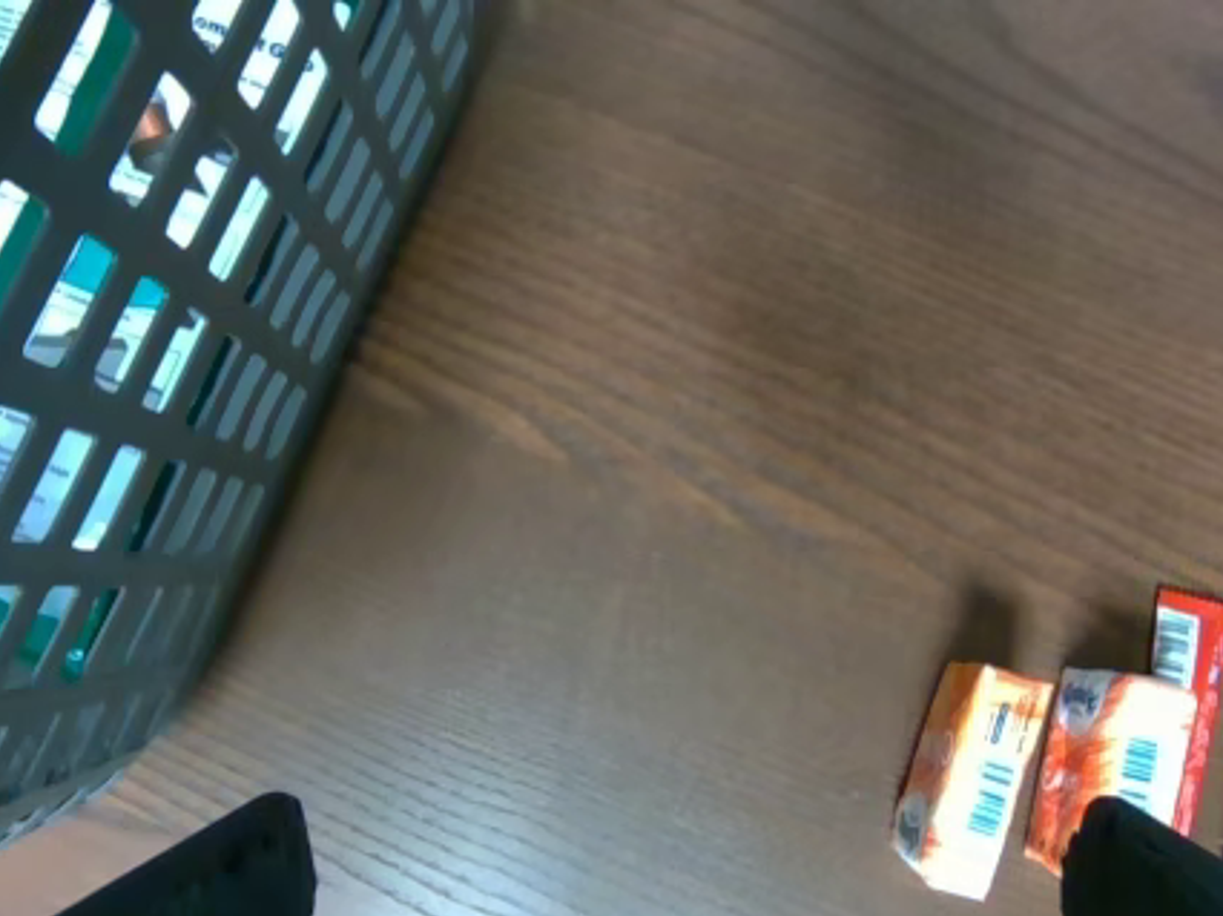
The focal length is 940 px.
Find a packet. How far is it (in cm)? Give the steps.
Location: (991, 704)
Edges: (931, 884), (999, 671)
Apparent size = √((999 − 931)² + (884 − 671)²) = 224 px
Actual size ≈ 7.3 cm
Distance = focal length × actual size ÷ apparent size = 940 × 7.3 ÷ 224 = 30.6 cm
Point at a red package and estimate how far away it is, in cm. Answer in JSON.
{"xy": [1195, 618], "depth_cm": 36.0}
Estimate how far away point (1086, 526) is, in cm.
36.9
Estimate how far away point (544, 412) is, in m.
0.371
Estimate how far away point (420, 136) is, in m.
0.339
